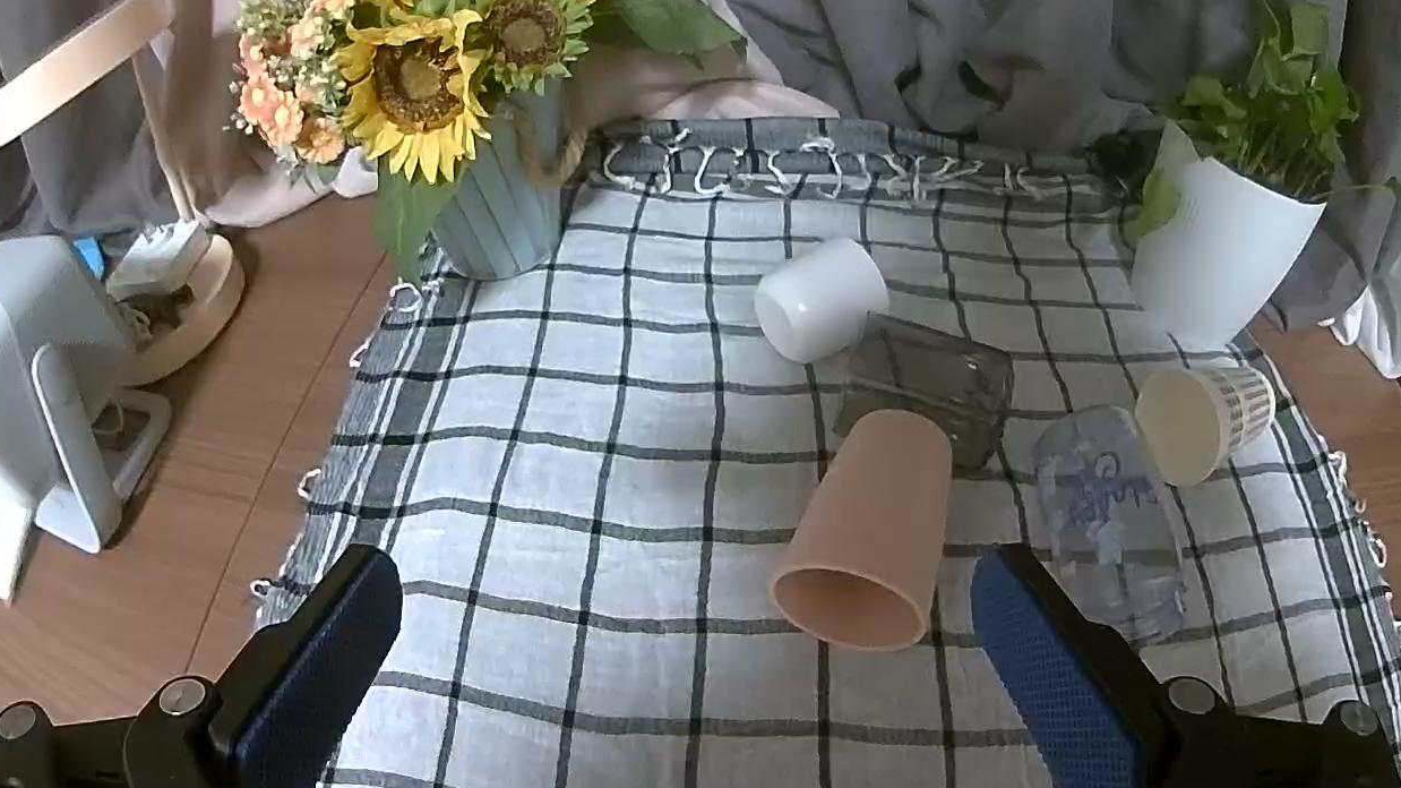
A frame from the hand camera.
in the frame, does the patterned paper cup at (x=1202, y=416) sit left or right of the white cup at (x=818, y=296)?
right
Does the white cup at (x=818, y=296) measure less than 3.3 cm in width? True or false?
false
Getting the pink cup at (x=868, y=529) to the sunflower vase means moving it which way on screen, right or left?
left
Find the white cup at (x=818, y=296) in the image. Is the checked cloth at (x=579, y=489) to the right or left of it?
left
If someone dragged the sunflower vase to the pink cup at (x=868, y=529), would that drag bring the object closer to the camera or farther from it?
closer
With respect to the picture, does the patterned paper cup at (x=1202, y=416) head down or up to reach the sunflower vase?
up
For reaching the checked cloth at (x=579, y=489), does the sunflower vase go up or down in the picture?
down
